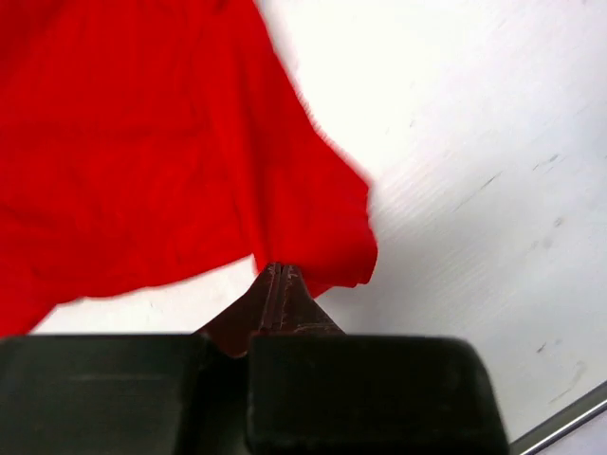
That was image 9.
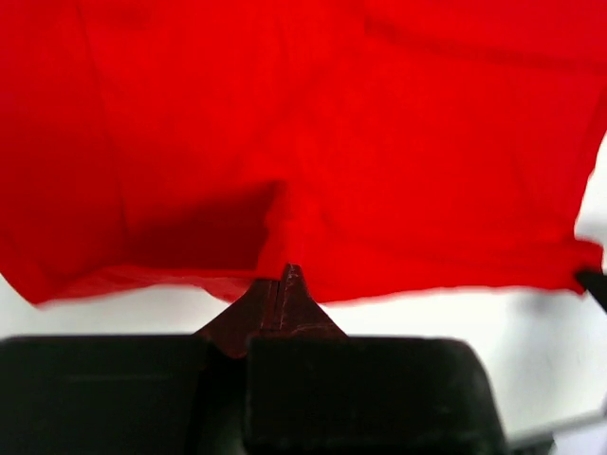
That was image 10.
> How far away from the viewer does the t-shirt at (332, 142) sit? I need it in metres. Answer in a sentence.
From the lens, the t-shirt at (332, 142) is about 0.303 meters away.
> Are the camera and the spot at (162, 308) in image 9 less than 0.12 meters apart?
no
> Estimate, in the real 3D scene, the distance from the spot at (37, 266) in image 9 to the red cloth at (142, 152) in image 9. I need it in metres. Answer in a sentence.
The direct distance between the spot at (37, 266) in image 9 and the red cloth at (142, 152) in image 9 works out to 0.119 meters.
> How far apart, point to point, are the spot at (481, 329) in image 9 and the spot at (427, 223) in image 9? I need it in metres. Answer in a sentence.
The 3D distance between the spot at (481, 329) in image 9 and the spot at (427, 223) in image 9 comes to 0.083 meters.
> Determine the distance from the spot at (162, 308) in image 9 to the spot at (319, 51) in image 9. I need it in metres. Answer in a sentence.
Going straight from the spot at (162, 308) in image 9 to the spot at (319, 51) in image 9 covers 0.212 meters.
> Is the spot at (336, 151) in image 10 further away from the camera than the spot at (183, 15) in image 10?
yes
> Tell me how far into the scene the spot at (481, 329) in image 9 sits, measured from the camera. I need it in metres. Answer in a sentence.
The distance between the lens and the spot at (481, 329) in image 9 is 0.255 meters.
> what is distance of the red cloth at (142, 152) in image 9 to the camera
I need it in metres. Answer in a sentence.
Along the camera's viewing axis, the red cloth at (142, 152) in image 9 is 0.261 meters out.
